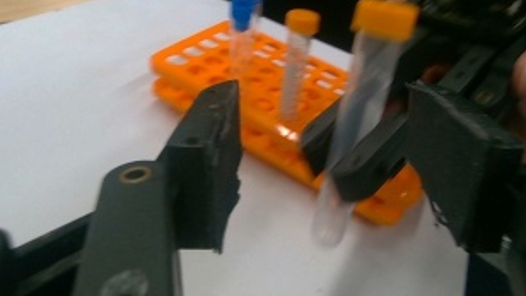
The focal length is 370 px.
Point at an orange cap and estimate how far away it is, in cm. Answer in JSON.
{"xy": [386, 17], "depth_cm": 12.7}
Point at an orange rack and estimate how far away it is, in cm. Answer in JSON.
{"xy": [190, 65], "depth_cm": 31.9}
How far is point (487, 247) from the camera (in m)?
0.079
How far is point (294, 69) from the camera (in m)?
0.265
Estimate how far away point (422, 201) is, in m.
0.317
